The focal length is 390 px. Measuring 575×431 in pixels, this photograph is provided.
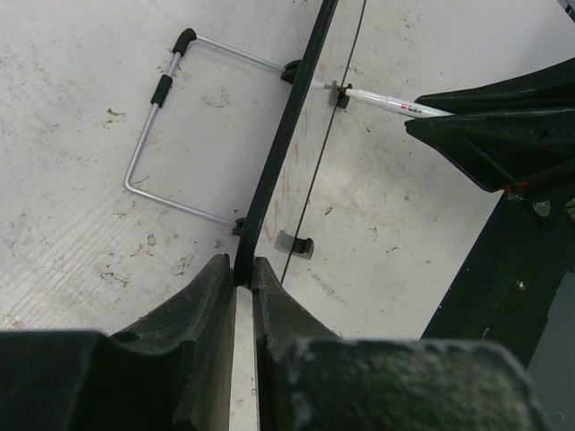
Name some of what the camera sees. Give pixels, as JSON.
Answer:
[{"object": "wire stand", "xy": [143, 138]}]

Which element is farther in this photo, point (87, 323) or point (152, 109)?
point (152, 109)

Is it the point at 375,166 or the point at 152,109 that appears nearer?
the point at 152,109

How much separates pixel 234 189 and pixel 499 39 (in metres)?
0.42

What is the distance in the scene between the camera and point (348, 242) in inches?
14.95

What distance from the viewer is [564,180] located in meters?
0.26

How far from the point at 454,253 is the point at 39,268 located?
39.6cm

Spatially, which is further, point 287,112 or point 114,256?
point 114,256

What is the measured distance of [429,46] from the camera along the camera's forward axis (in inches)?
18.55

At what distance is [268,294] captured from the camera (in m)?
0.10

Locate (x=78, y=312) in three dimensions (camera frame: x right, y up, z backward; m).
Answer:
(-0.154, -0.072, -0.273)

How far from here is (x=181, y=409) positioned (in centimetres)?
5.9

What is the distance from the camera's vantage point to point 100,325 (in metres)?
0.28

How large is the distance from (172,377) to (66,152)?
0.30 metres

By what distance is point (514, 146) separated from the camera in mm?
260

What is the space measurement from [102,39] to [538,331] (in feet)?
1.77

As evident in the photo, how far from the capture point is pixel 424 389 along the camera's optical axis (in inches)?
1.27

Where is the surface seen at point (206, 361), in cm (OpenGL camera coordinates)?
(-1.5, -2.7, -6.9)
